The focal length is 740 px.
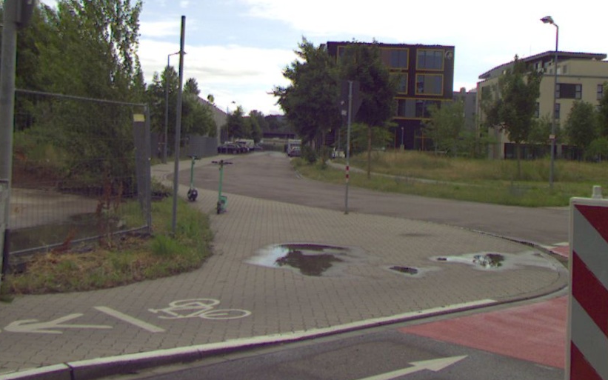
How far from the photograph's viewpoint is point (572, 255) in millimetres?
12500

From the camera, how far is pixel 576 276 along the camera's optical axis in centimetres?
1029

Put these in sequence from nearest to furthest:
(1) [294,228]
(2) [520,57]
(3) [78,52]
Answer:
(1) [294,228] → (3) [78,52] → (2) [520,57]

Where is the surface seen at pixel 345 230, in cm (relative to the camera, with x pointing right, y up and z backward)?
(78, -73, -1449)

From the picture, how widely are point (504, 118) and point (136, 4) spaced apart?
95.6 feet

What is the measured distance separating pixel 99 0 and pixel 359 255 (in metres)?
10.9

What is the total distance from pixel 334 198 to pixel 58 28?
9.81 m

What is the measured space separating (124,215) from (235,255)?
254cm

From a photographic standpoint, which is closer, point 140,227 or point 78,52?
point 140,227

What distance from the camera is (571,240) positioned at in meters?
14.5

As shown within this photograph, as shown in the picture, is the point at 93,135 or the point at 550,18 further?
the point at 550,18

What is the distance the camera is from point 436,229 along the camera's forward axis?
15.5 m

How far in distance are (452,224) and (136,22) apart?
29.3 feet

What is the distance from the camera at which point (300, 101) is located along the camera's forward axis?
144ft

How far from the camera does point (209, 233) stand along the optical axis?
11.1 metres

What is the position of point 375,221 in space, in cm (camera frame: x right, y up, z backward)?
(155, -66, -1652)

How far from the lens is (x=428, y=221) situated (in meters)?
17.1

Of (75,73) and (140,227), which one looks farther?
(75,73)

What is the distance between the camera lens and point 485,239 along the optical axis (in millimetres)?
14170

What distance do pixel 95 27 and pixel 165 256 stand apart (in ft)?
35.7

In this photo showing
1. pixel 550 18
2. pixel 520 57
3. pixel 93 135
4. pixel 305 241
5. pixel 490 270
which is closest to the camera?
pixel 490 270

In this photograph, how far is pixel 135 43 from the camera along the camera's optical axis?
59.9 ft

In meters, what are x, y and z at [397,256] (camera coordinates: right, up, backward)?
(1.36, -0.94, -11.13)
